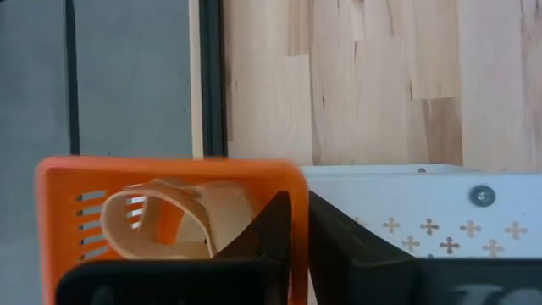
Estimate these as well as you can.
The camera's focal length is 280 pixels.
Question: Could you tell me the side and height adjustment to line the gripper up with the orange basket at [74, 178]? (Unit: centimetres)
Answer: left: 10.4; up: 0.1

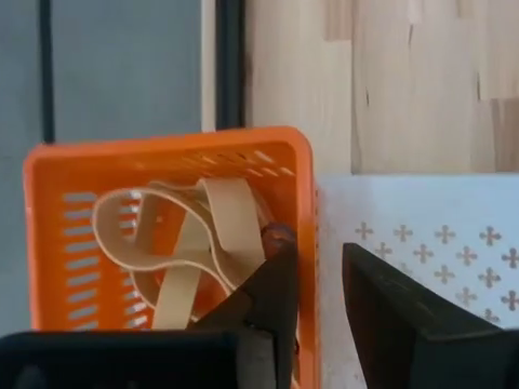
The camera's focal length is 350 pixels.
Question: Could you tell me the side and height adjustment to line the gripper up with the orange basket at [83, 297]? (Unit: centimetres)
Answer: left: 10.1; down: 3.8

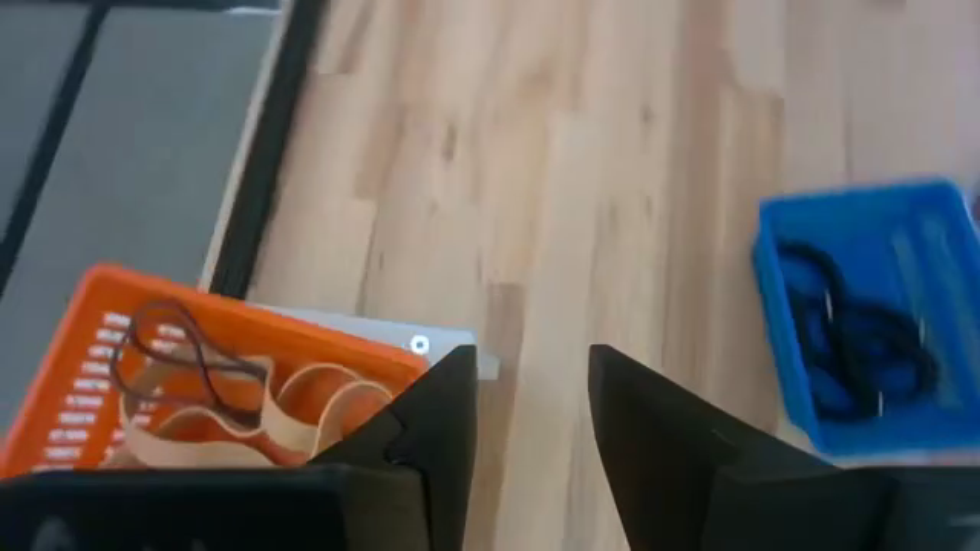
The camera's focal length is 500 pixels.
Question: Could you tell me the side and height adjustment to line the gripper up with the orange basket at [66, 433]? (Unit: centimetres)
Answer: left: 20.1; down: 8.4

